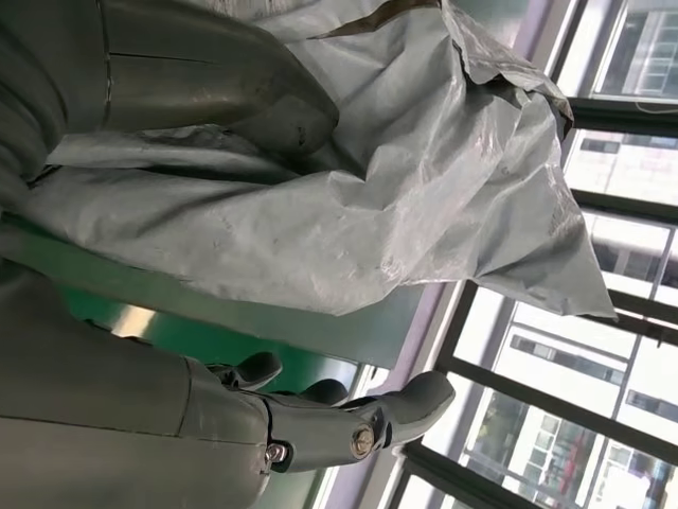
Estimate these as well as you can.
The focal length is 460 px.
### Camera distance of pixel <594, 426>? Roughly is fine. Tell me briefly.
Maybe 2.6 meters.

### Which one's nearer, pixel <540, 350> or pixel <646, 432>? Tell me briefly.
Pixel <646, 432> is nearer.

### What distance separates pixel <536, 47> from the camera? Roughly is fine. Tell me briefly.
Approximately 2.9 meters.

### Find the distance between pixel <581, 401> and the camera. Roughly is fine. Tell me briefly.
That's 2.7 meters.

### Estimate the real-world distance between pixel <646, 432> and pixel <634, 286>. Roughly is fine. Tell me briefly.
I get 0.8 meters.

